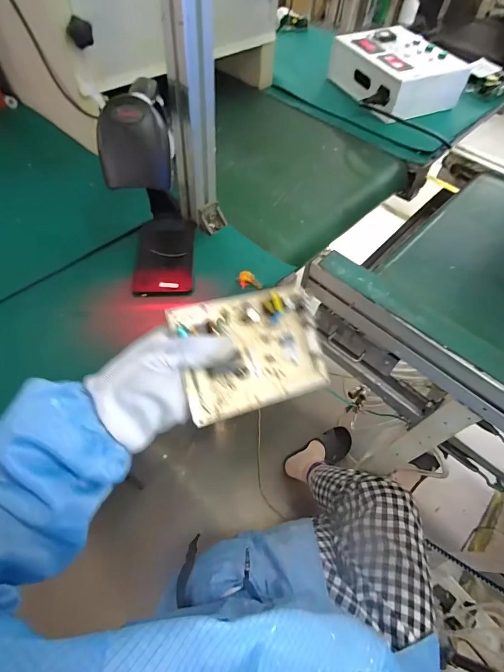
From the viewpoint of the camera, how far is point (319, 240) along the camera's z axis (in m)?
0.560

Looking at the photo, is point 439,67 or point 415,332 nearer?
point 415,332

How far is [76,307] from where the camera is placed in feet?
1.544

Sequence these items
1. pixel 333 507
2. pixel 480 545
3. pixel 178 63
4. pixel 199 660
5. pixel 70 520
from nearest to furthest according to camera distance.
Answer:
pixel 199 660
pixel 70 520
pixel 178 63
pixel 333 507
pixel 480 545

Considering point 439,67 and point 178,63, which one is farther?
point 439,67

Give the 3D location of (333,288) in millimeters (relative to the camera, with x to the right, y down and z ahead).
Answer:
(114, -66, 487)

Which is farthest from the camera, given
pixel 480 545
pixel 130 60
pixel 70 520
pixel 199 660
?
pixel 480 545

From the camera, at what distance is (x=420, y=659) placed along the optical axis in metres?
0.427

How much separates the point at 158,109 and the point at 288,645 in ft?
1.590

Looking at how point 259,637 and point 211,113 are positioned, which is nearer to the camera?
point 259,637

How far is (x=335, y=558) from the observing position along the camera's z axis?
0.550 metres

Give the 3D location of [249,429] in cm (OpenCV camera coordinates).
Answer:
(-0.8, 36.1, 133.8)

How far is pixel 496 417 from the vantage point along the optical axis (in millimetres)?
415

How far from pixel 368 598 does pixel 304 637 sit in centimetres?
24.1

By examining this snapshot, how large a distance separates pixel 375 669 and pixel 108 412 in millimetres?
322

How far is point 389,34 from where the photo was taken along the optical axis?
801mm

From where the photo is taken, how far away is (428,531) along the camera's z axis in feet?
3.294

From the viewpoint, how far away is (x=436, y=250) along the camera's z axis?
20.72 inches

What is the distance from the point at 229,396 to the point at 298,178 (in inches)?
19.67

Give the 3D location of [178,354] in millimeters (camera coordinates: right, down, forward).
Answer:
(-56, 14, 265)

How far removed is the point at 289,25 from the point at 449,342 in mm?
1122

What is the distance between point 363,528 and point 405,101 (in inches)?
32.03

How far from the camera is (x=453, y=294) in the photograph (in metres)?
0.460
